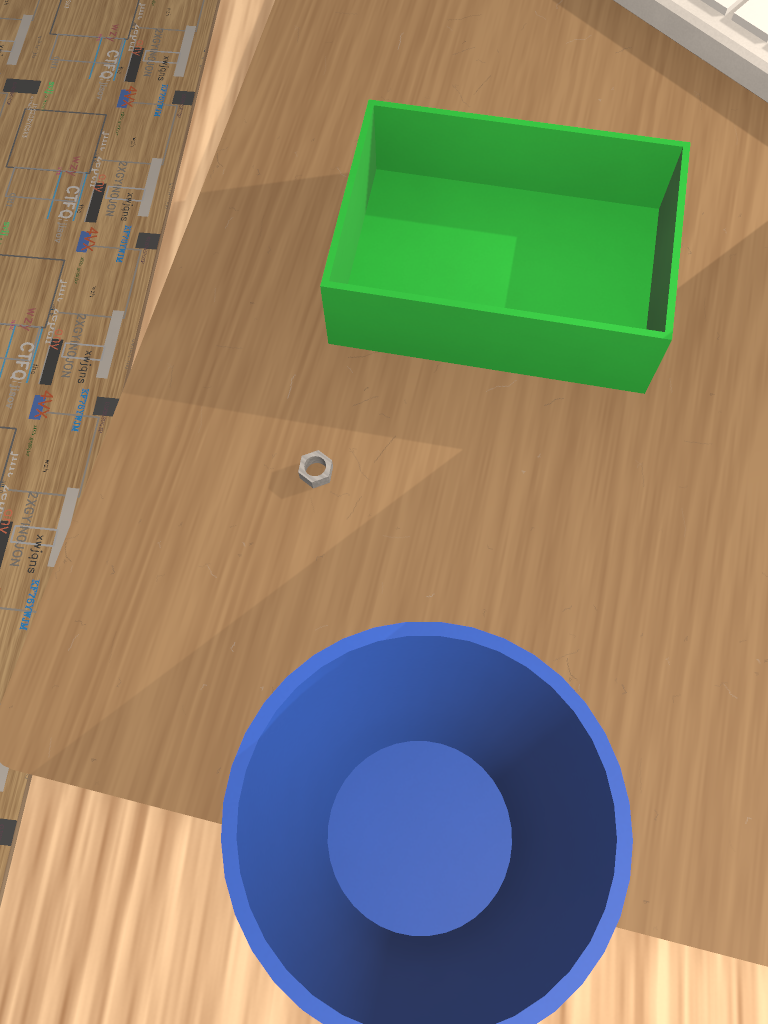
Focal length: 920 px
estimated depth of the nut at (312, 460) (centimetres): 28.8
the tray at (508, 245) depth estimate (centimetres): 31.5
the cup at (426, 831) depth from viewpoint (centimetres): 24.6
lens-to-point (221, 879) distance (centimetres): 24.9
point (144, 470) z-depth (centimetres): 29.0
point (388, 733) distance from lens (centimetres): 24.4
